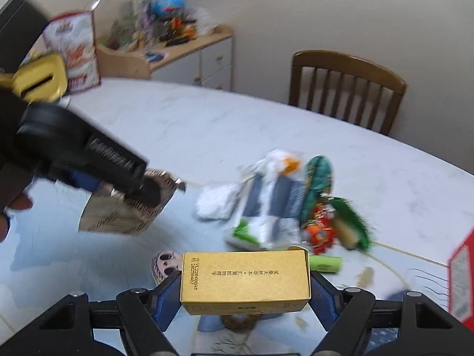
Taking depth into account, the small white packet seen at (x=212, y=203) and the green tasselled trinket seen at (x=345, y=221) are 155mm apart.
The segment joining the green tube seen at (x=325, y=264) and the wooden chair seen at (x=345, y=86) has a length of 948mm.
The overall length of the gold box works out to 61mm.
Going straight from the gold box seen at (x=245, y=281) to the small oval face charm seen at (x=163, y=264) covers 140mm.
